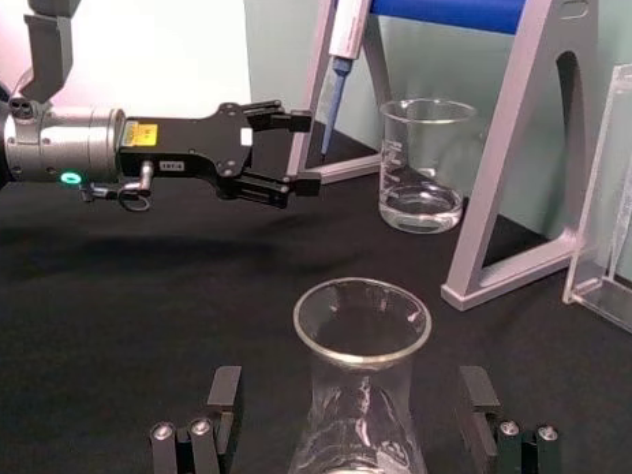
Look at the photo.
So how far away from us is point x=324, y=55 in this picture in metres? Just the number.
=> 0.565
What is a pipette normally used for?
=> Transferring measured volumes of liquid.
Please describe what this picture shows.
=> A robotic arm with a black gripper extends over a dark surface holding laboratory glassware, a pipette and a grey-framed stand, while another gripper's fingers appear at the bottom edge.
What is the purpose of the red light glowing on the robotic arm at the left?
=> The light glowing on the robotic arm is green, not red.
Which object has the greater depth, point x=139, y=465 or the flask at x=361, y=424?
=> point x=139, y=465
